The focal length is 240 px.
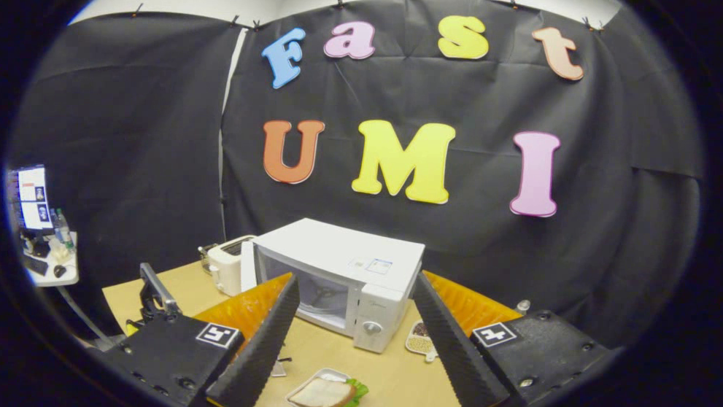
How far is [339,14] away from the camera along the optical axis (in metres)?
0.726

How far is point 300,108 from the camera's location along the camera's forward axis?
896mm

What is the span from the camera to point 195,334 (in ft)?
0.190

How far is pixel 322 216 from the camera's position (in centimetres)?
94.7

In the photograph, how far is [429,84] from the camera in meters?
0.706

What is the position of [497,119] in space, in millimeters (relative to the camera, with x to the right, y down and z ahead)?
(465, -306, 638)

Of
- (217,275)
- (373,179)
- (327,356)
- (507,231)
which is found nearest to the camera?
(327,356)

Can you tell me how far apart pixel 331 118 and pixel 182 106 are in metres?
0.782

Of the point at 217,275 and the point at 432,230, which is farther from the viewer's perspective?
the point at 432,230

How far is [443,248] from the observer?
78.3 centimetres

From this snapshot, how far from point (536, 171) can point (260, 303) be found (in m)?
0.821

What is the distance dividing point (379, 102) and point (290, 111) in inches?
16.01

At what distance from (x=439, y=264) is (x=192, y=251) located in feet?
3.994

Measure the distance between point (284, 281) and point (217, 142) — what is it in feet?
4.071

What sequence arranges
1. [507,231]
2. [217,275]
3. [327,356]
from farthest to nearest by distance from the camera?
[507,231] > [217,275] > [327,356]

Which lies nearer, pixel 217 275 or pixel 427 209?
pixel 217 275

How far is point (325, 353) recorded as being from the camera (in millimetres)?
467

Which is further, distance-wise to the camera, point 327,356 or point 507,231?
point 507,231

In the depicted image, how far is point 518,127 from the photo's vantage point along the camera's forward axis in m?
0.611

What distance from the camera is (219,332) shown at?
6.5 centimetres

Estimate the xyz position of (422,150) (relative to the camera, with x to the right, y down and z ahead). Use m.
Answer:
(0.212, -0.205, 0.771)

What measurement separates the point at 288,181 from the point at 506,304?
108.6 cm

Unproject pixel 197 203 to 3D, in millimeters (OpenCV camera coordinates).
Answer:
(-861, 20, 1006)
